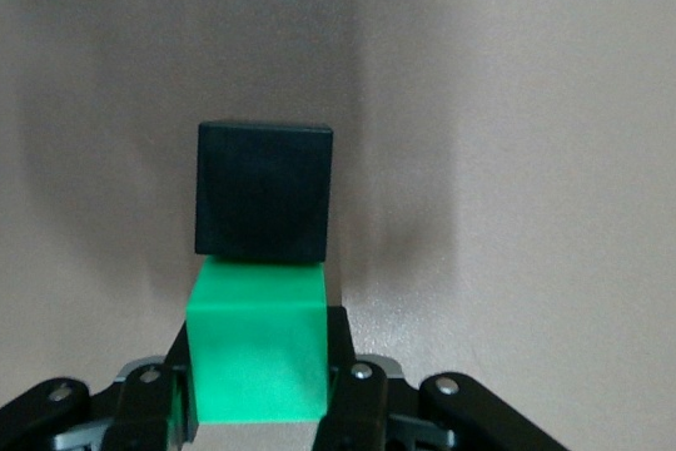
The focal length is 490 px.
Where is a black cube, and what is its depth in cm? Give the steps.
Position in the image: (264, 189)
Edges: (259, 262), (266, 123)
Size in pixels = √((266 − 259)² + (262 − 123)²) = 139 px
Actual size ≈ 3.9 cm
Depth = focal length × actual size ÷ size in pixels = 490 × 3.9 ÷ 139 = 13.7 cm
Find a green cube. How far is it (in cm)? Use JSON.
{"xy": [257, 346], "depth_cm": 11.9}
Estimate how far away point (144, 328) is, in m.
0.168
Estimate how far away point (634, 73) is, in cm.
15.6
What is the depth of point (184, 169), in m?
0.162
